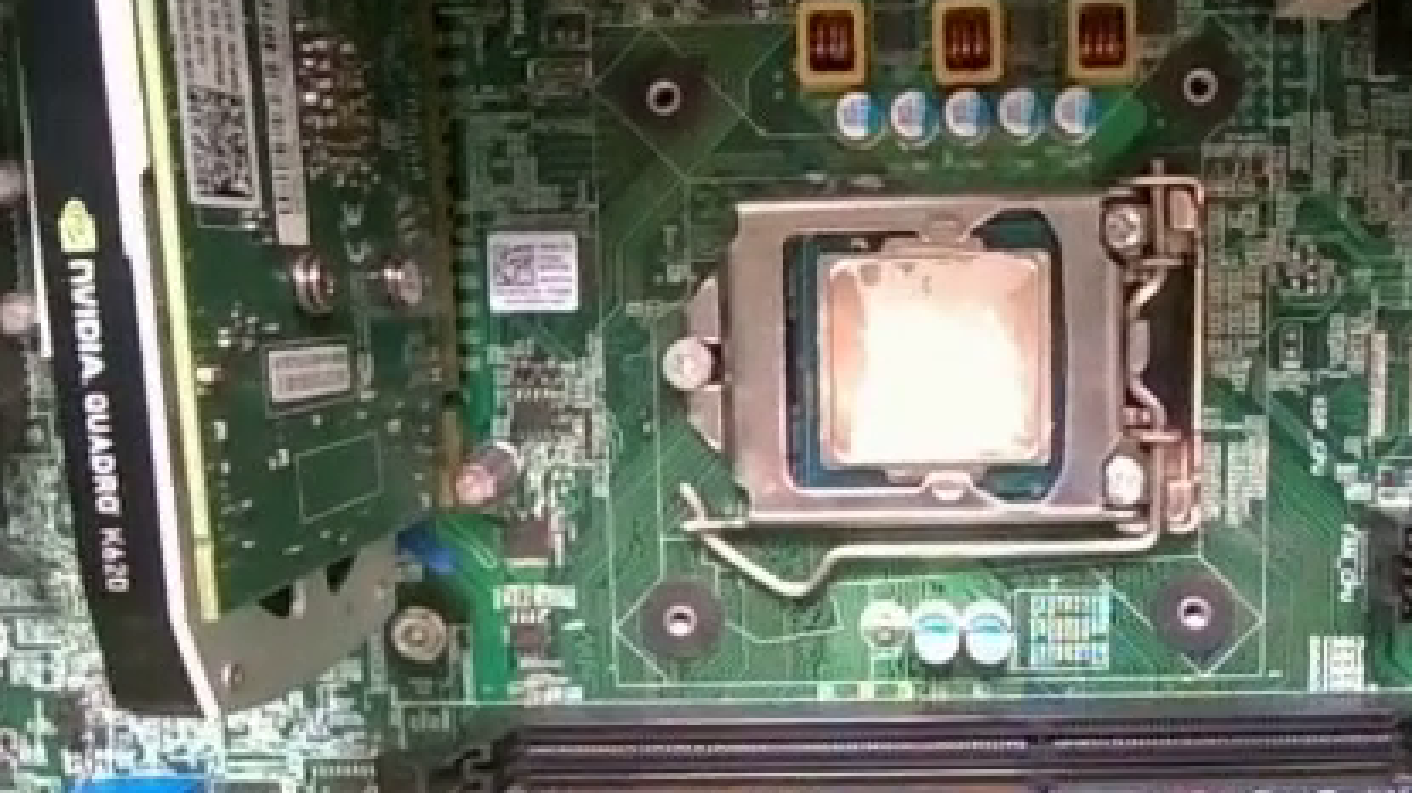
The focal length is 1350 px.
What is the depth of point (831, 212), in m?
0.187
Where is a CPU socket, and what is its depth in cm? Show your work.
Location: (923, 365)
Opposite edges: (668, 375), (1199, 363)
Size in pixels = √((1199 - 668)² + (375 - 363)²) = 531 px
True size ≈ 7.5 cm
Distance = focal length × true size / size in pixels = 1350 × 7.5 / 531 = 19.1 cm
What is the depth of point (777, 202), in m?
0.189
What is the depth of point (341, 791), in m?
0.202
